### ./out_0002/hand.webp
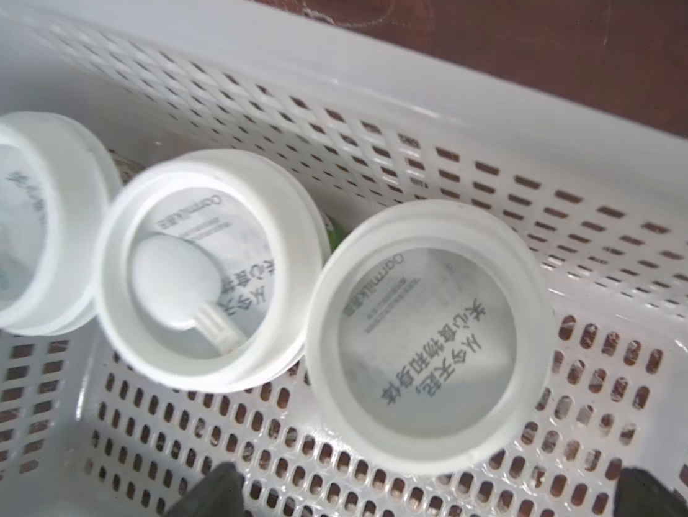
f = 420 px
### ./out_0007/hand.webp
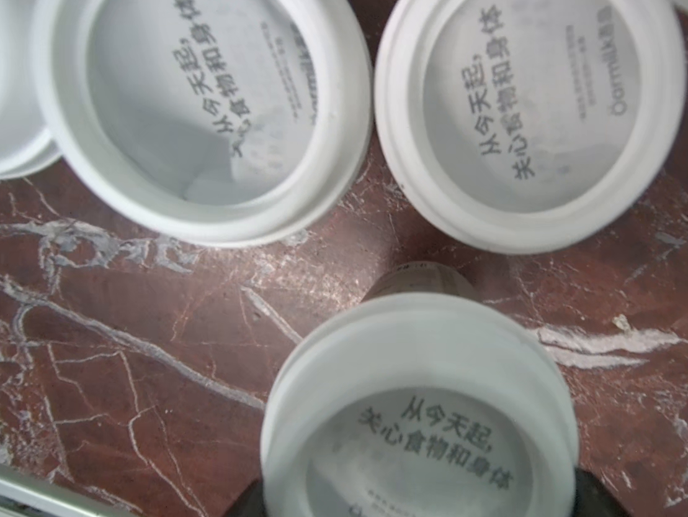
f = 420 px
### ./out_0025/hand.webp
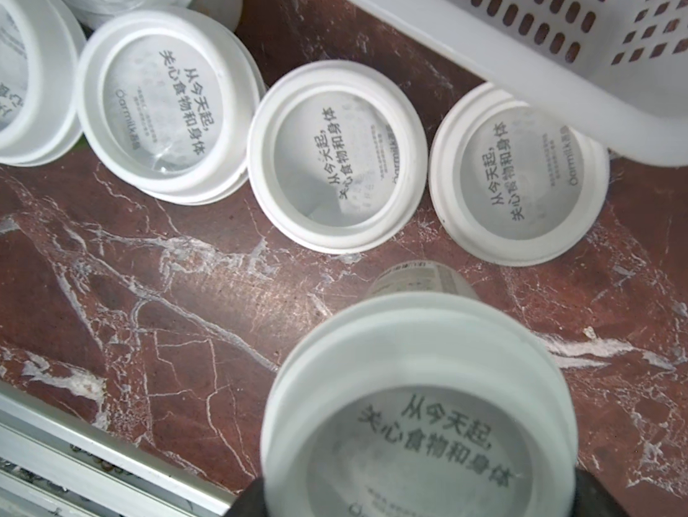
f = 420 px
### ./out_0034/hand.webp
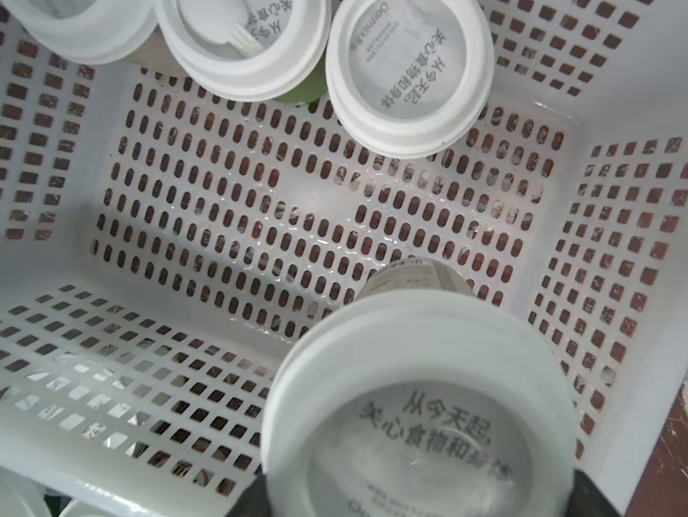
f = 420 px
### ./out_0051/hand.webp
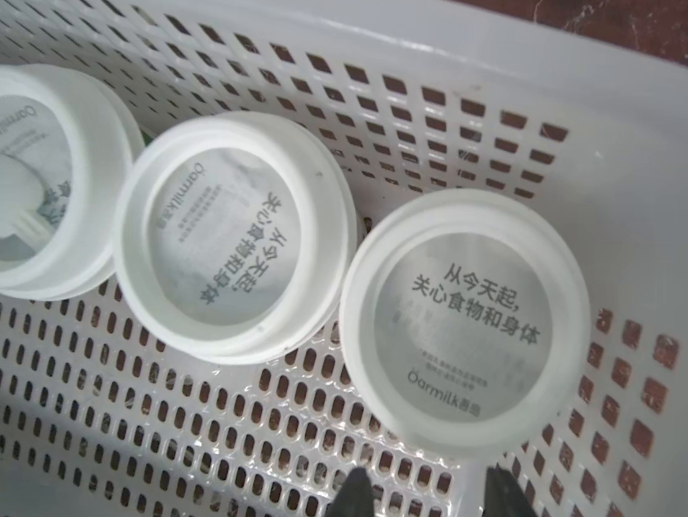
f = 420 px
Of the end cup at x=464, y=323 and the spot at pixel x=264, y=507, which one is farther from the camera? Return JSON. {"estimate": "spot at pixel x=264, y=507"}
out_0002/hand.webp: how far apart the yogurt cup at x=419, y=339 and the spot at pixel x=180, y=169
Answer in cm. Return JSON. {"estimate_cm": 8.5}
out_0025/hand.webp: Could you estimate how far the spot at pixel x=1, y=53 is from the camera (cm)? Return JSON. {"estimate_cm": 20.0}
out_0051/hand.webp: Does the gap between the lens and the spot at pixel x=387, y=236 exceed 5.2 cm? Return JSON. {"estimate": true}
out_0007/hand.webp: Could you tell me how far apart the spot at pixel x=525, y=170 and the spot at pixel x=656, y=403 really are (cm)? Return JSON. {"estimate_cm": 15.2}
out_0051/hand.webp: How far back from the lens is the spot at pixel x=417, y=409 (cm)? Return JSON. {"estimate_cm": 11.4}
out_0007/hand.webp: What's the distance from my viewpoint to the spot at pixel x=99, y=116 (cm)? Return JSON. {"estimate_cm": 10.5}
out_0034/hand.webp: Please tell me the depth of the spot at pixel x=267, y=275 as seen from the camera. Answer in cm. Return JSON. {"estimate_cm": 27.5}
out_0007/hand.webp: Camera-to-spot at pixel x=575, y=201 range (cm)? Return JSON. {"estimate_cm": 9.1}
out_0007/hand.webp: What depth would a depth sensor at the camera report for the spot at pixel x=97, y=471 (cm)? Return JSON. {"estimate_cm": 24.8}
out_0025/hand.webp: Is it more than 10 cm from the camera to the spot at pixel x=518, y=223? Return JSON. {"estimate": true}
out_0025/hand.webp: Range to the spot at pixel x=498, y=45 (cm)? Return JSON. {"estimate_cm": 12.2}
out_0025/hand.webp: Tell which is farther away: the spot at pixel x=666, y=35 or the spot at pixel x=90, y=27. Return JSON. {"estimate": "spot at pixel x=90, y=27"}
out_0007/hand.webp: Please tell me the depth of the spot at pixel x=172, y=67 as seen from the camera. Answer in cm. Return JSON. {"estimate_cm": 11.2}
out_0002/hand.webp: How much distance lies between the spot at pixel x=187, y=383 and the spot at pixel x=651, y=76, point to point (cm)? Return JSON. {"estimate_cm": 20.7}
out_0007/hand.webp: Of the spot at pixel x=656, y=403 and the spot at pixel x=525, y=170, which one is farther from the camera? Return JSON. {"estimate": "spot at pixel x=656, y=403"}
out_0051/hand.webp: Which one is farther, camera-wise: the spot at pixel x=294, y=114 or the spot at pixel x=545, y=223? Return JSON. {"estimate": "spot at pixel x=294, y=114"}
